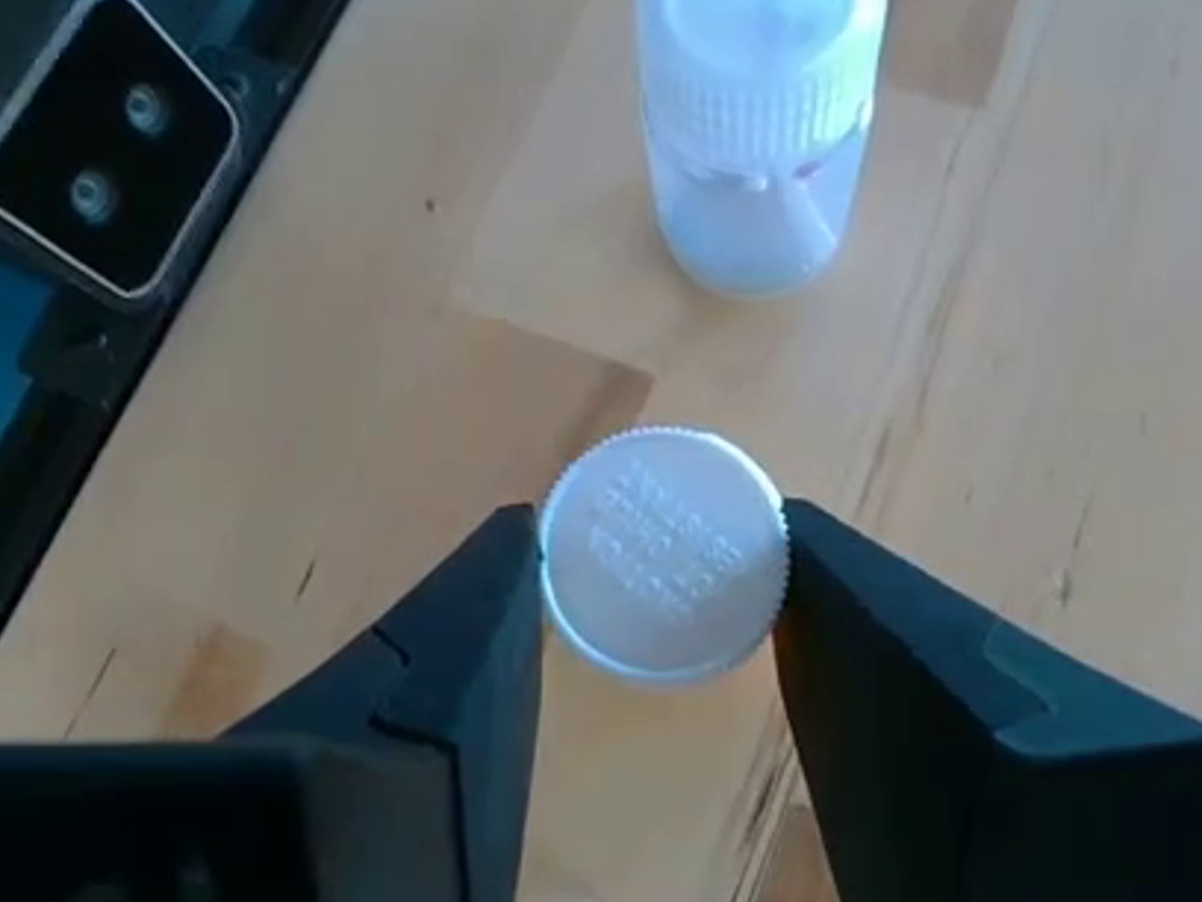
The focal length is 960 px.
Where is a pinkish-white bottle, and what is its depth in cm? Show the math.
Location: (761, 89)
Edges: (637, 94), (873, 94)
Apparent size = 873 - 637 = 236 px
Real size: about 3.2 cm
Depth = focal length * real size / apparent size = 960 * 3.2 / 236 = 13.0 cm
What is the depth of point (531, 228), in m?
0.18
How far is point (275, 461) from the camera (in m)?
0.18
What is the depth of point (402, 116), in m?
0.20
